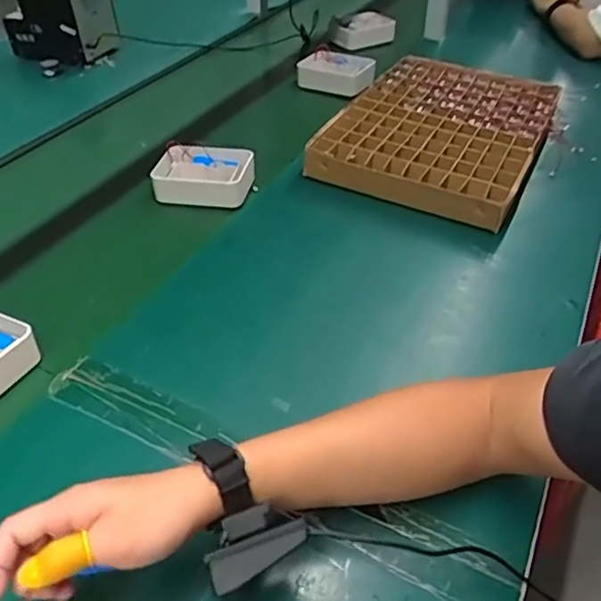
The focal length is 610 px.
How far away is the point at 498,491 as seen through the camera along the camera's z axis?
0.49 m

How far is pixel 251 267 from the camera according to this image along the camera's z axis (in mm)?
700

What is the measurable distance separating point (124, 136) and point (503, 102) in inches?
35.77

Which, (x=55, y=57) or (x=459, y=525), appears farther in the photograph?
(x=55, y=57)

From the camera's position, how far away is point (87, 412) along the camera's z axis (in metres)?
0.55

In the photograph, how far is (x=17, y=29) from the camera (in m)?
1.17

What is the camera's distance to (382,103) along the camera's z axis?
955 millimetres

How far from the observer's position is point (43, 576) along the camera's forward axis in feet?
1.17

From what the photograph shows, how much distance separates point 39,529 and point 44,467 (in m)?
0.14

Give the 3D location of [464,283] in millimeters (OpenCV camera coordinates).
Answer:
(192, -20, 711)

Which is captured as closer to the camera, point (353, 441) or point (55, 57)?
point (353, 441)

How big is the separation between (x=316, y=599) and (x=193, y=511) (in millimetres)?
127

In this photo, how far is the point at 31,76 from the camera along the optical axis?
45.29 inches

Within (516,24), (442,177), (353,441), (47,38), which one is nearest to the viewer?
(353,441)

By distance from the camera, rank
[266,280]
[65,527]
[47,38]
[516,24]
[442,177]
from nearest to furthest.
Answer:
[65,527] → [266,280] → [442,177] → [47,38] → [516,24]

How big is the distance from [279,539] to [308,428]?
8.1 cm

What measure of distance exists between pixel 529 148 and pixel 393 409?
0.59 m

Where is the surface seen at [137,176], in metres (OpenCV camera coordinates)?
(-0.221, -0.169, 0.823)

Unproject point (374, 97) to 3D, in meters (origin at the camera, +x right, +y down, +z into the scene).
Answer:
(0.119, -0.325, 0.971)

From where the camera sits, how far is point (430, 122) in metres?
0.92

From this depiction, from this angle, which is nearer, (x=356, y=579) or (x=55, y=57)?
(x=356, y=579)

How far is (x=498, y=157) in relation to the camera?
0.83 meters

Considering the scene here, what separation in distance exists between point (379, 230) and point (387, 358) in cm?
19.8
